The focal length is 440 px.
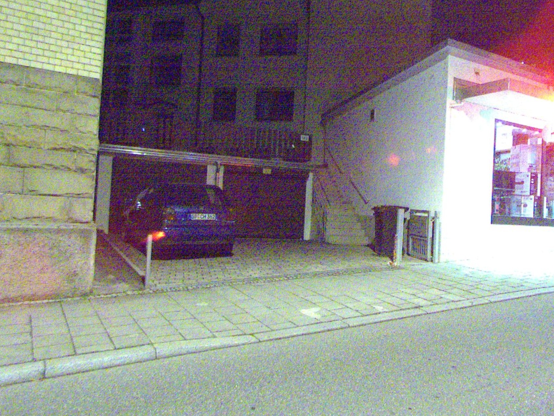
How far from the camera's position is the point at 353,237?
1228cm

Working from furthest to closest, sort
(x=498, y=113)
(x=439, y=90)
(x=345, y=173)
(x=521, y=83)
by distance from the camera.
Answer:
1. (x=345, y=173)
2. (x=498, y=113)
3. (x=439, y=90)
4. (x=521, y=83)

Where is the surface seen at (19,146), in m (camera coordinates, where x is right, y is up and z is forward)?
(-3.03, 0.70, 5.37)

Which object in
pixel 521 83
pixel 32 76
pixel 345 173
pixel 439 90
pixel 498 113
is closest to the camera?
pixel 32 76

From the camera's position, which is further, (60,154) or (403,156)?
(403,156)

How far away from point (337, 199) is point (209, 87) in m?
8.73

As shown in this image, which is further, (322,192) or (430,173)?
(322,192)

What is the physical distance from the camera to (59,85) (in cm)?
550

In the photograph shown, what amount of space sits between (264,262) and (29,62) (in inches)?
185

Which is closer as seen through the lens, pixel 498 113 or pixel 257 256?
pixel 257 256

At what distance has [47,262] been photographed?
5.49 metres

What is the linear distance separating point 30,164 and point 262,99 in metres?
15.3

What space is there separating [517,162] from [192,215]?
7.92 m

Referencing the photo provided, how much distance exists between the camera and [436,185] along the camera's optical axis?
29.1 ft

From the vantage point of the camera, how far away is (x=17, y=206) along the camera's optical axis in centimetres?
539

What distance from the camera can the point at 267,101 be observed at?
2014 centimetres

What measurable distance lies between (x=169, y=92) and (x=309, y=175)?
872 centimetres

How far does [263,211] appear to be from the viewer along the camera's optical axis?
13.4 m

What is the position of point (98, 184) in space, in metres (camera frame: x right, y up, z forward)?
(-4.70, 0.61, 11.98)

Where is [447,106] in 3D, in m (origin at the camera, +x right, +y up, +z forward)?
(3.45, 1.97, 8.75)

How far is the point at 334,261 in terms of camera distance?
8283 mm

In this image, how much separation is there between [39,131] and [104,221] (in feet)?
22.6

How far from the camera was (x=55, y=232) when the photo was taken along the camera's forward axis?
18.0ft
